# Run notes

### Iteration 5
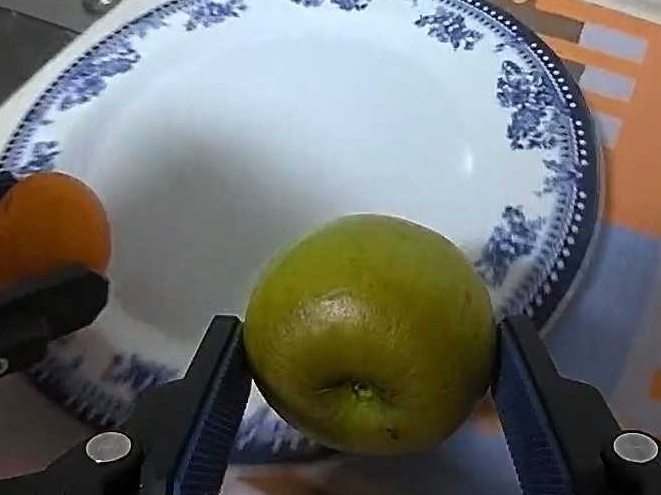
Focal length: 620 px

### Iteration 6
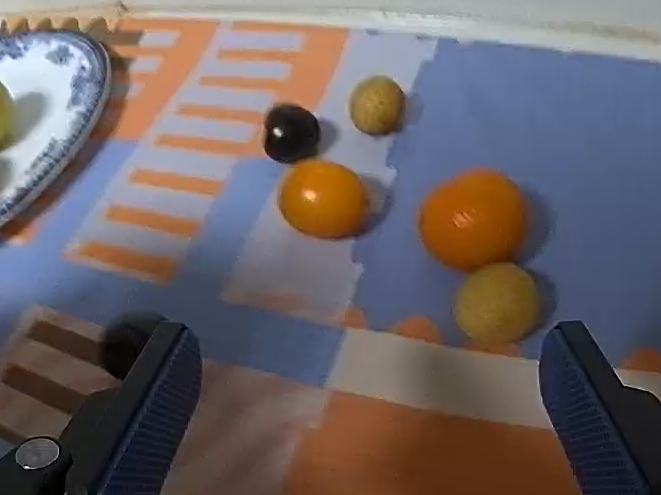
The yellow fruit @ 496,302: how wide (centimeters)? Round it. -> 3

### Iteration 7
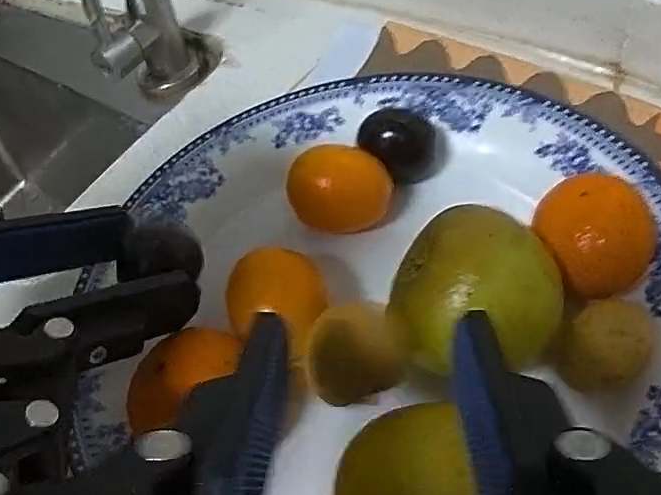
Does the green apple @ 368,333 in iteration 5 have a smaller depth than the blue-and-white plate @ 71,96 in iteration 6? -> yes
